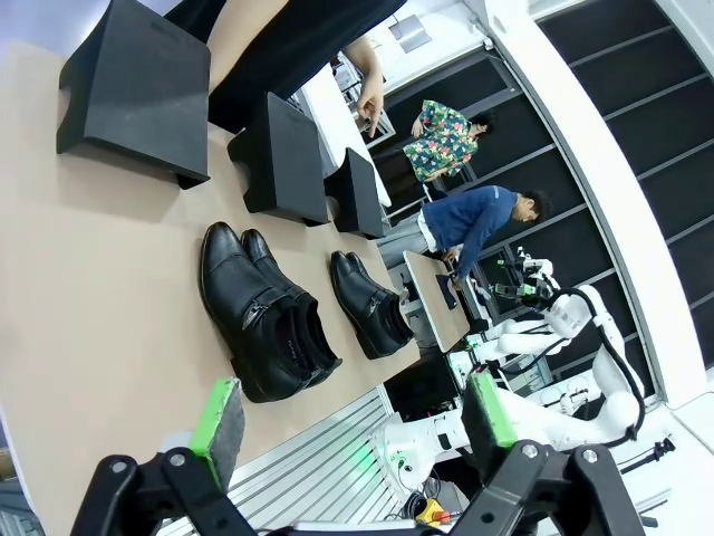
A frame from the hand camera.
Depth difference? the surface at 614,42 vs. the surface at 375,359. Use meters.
2.80 m
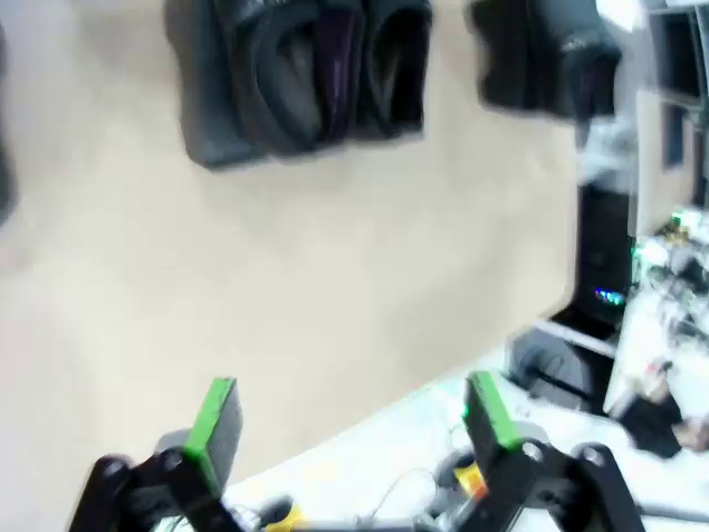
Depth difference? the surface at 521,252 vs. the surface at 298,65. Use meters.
0.43 m
